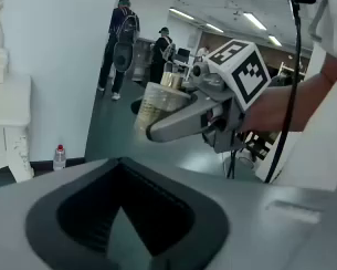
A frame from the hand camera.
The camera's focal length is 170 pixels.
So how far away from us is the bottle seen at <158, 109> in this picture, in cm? about 22.0 cm
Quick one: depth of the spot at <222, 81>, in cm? about 22.0 cm
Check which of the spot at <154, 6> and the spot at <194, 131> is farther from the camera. the spot at <154, 6>
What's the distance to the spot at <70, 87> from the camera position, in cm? about 83.9 cm
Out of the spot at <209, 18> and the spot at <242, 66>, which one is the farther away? the spot at <209, 18>
